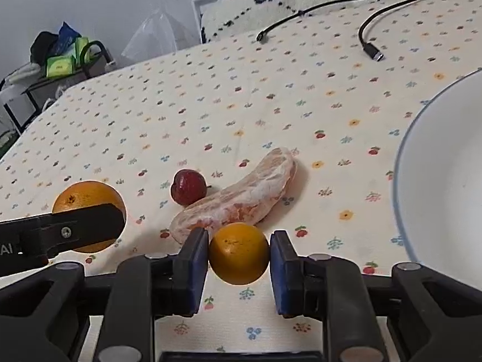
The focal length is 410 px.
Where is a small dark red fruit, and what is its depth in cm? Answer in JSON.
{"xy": [189, 187], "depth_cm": 25.7}
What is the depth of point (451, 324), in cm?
6.1
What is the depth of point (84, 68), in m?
1.75
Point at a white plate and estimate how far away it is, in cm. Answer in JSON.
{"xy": [471, 204], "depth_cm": 18.3}
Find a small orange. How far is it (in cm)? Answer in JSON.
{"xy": [81, 194], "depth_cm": 19.9}
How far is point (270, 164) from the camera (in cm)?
25.0
